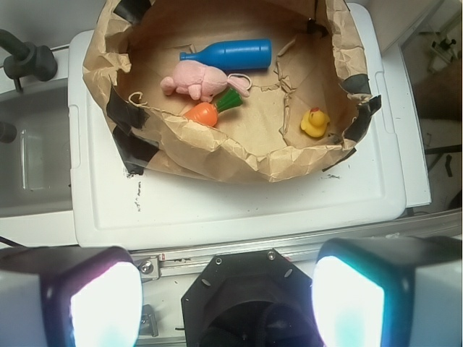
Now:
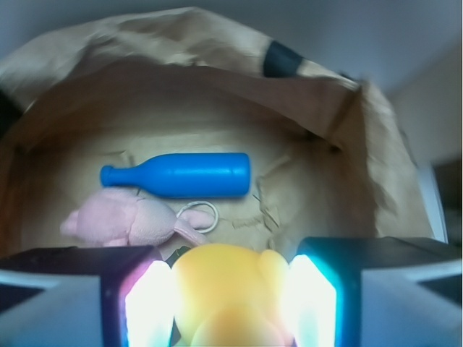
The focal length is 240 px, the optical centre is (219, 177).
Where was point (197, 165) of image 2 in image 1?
[239, 45]
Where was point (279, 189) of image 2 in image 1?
[290, 66]
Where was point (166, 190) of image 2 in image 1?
[220, 62]
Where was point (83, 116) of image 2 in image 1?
[166, 23]
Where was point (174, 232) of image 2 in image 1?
[227, 83]
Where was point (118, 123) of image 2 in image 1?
[186, 28]
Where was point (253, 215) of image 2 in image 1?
[274, 82]
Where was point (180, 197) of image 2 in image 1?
[228, 69]
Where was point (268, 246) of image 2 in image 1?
[284, 102]
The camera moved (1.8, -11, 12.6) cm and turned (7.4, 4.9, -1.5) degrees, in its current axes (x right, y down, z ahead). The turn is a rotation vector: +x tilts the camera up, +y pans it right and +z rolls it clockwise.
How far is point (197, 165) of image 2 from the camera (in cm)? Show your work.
Same point in image 1: (239, 45)
Lens distortion: small
With the camera's turn undone = (239, 45) rotated by (-7.4, -4.9, 1.5) degrees = (221, 84)
Disparity in y = 84 - 165 = -81 px
Pixels from centre = 84 - 177 = -93 px
Depth = (focal length * move down - pixels from centre * move ahead) / disparity = (240 * (-11) - (-93) * 12.6) / (-81) = (-2640 - (-1171.8)) / (-81) = -1468.2 / (-81) = 18.1 cm
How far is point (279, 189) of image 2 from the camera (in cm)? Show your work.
Same point in image 1: (290, 66)
Lens distortion: small
With the camera's turn undone = (290, 66) rotated by (-7.4, -4.9, 1.5) degrees = (268, 105)
Disparity in y = 105 - 189 = -84 px
Pixels from centre = 105 - 177 = -72 px
Depth = (focal length * move down - pixels from centre * move ahead) / disparity = (240 * (-11) - (-72) * 12.6) / (-84) = (-2640 - (-907.2)) / (-84) = -1732.8 / (-84) = 20.6 cm
